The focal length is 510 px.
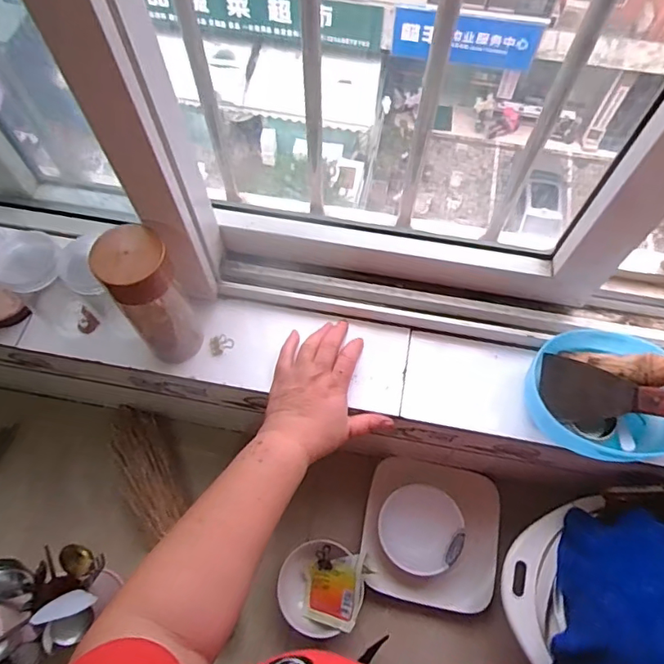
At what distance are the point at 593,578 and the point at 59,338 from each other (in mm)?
625

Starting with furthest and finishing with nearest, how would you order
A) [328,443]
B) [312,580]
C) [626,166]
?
[312,580]
[328,443]
[626,166]

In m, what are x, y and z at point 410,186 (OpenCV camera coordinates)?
(0.095, -0.177, 0.623)

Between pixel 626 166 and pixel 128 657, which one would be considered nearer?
pixel 128 657

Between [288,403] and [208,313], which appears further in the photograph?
[208,313]

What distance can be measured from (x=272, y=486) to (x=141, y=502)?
296 millimetres

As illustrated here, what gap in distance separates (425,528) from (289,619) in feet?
0.673

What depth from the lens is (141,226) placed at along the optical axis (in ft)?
1.575

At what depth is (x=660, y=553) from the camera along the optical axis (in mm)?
518

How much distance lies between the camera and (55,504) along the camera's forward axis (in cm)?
72.1

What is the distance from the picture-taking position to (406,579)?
25.84 inches

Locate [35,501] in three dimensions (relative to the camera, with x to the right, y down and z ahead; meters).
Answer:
(-0.416, 0.238, 0.720)

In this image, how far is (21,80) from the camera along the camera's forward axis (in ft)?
1.855

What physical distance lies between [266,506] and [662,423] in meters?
0.419

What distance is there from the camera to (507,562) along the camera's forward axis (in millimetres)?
590

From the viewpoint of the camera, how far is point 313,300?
2.026 ft

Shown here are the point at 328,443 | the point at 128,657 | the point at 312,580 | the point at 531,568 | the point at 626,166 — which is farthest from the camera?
the point at 312,580

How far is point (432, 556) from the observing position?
65.9 cm

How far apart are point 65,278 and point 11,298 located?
103 mm

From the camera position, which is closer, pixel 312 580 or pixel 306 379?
pixel 306 379

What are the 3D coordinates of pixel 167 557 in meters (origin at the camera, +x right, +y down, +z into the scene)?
(-0.132, 0.181, 0.412)

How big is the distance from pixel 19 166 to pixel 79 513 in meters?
0.462

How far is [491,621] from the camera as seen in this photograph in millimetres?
639
